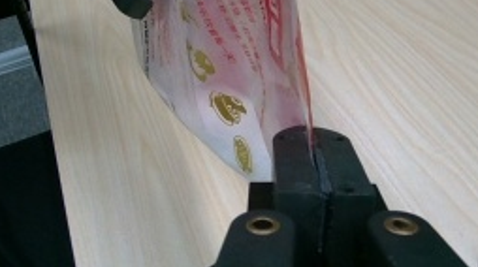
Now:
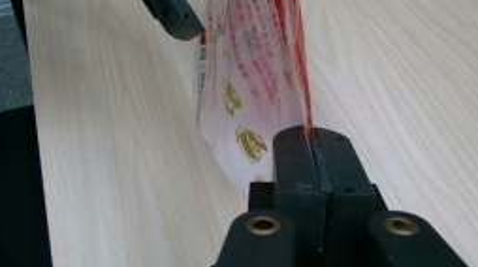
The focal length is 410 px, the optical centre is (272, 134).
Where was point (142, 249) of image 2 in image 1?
[154, 234]
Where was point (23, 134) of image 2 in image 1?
[42, 156]
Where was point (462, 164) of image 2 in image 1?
[448, 131]
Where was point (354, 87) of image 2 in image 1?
[341, 74]
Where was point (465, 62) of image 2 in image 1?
[444, 42]
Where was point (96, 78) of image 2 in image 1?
[104, 91]
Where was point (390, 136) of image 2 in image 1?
[378, 113]
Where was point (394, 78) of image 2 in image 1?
[377, 62]
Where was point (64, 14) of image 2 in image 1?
[72, 40]
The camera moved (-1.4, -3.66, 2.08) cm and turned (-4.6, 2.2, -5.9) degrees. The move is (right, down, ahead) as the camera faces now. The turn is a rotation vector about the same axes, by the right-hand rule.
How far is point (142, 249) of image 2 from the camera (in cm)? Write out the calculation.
Same point in image 1: (154, 234)
Lens distortion: small
Corrected for the turn = (154, 234) rotated by (4.6, -2.2, 5.9) degrees = (131, 187)
Shift in y = 187 - 249 = -62 px
Pixels from centre = 187 - 134 = 53 px
Depth = (focal length * move down - pixels from centre * move ahead) / shift = (410 * (-3.66) - 53 * 2.08) / (-62) = (-1500.6 - 110.24) / (-62) = -1610.84 / (-62) = 26.0 cm
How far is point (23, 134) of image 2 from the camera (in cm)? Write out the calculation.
Same point in image 1: (42, 156)
Lens distortion: small
Corrected for the turn = (42, 156) rotated by (4.6, -2.2, 5.9) degrees = (21, 98)
Shift in y = 98 - 134 = -36 px
Pixels from centre = 98 - 134 = -36 px
Depth = (focal length * move down - pixels from centre * move ahead) / shift = (410 * (-3.66) - (-36) * 2.08) / (-36) = (-1500.6 - (-74.88)) / (-36) = -1425.72 / (-36) = 39.6 cm
